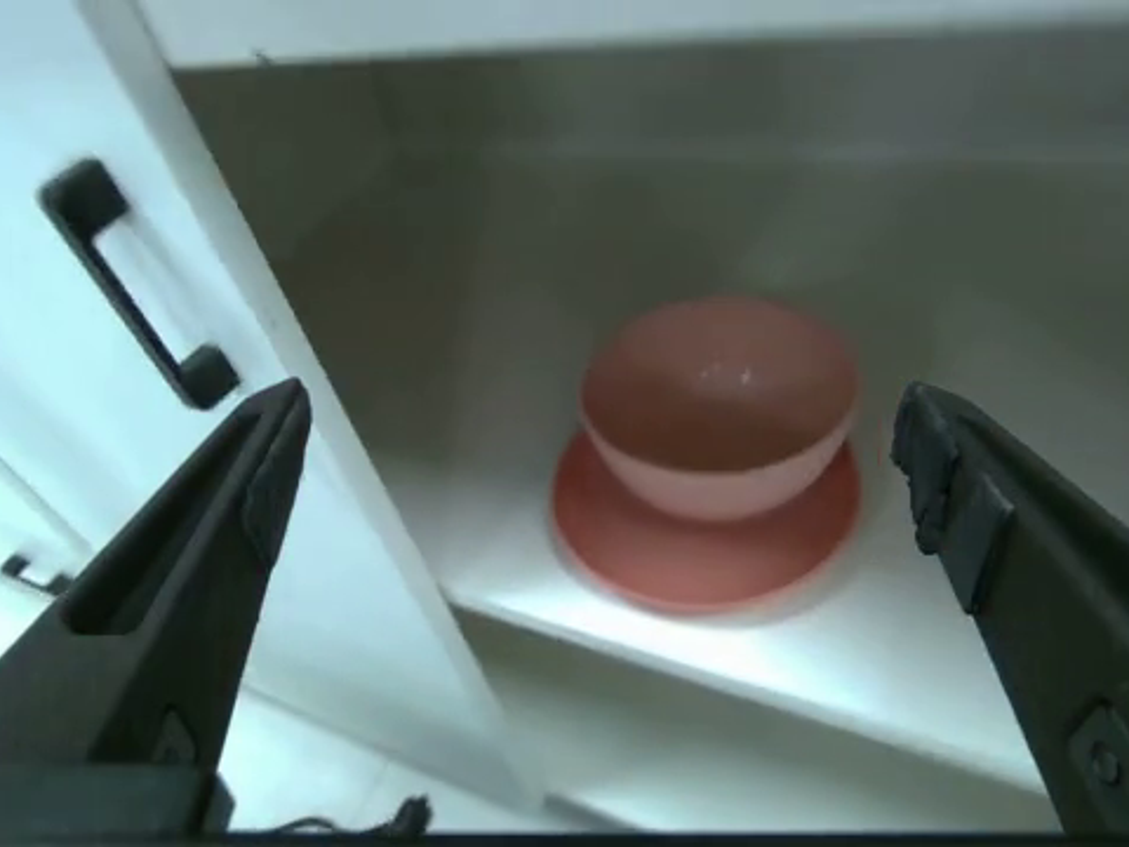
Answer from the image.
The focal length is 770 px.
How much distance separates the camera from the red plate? Around 14.6 inches.
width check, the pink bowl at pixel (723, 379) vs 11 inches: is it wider No
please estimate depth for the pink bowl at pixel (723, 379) 16.7 inches or so.
